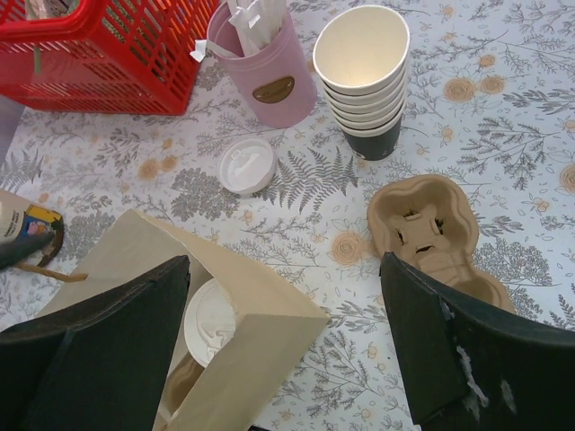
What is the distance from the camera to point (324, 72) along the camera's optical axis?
0.33 metres

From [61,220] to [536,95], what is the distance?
2.491 ft

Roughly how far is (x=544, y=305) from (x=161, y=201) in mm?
536

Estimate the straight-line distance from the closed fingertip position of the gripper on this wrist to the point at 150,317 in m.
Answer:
0.06

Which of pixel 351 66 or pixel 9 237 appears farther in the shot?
pixel 9 237

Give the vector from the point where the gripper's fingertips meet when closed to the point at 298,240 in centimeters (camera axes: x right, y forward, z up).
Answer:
(1.6, 33.5, -0.9)

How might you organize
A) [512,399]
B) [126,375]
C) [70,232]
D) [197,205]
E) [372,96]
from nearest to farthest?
[512,399], [126,375], [372,96], [197,205], [70,232]

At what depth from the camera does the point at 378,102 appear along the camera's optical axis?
333 mm

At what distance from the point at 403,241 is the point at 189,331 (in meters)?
0.26

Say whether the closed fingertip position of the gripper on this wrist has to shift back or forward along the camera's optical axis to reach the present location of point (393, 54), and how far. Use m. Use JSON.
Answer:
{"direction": "forward", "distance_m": 0.167}

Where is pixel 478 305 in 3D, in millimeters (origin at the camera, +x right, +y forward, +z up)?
(50, 92, -23)

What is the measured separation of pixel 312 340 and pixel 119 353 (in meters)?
0.36

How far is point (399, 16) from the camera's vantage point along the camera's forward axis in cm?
31.2

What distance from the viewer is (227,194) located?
0.54 meters

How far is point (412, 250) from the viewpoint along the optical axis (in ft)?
1.35

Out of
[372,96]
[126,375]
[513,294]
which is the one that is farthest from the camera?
[513,294]

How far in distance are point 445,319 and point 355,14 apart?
326 mm

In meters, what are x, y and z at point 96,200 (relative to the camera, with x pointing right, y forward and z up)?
(-0.337, 0.617, 0.033)

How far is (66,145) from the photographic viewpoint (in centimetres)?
68.3

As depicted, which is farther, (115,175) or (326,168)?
(115,175)

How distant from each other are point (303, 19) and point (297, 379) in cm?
56.1

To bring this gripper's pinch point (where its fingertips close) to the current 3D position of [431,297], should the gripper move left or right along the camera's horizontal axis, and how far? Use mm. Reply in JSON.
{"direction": "right", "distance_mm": 41}

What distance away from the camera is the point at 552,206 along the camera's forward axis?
1.324ft

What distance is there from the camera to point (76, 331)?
72 mm

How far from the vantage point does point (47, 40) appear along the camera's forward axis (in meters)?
0.41

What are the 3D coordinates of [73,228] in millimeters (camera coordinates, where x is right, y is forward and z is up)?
(-377, 615, -16)

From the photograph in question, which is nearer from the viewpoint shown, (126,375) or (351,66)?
(126,375)
